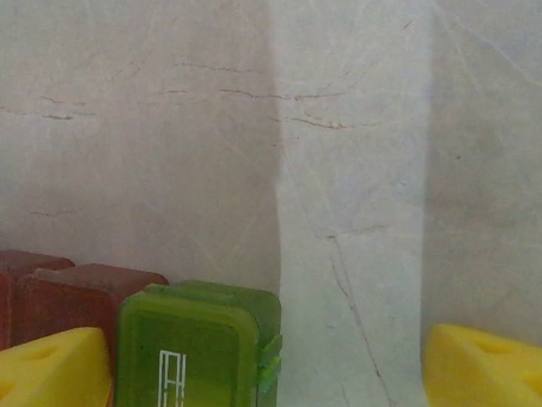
Of the containers at (75, 298) and the spot at (529, 389), the lower depth value goes to the spot at (529, 389).
From the containers at (75, 298) to the spot at (403, 330) it is 6.7 cm.
The distance between the lens and the spot at (450, 20) is 9.1 cm.
The spot at (13, 365) is at a depth of 7.4 cm.
In the real scene, the spot at (529, 389) and the spot at (515, 76) are separated by 5.5 cm, point to point.
From the viewpoint of this photo, the spot at (271, 159) is 10.5 cm away.
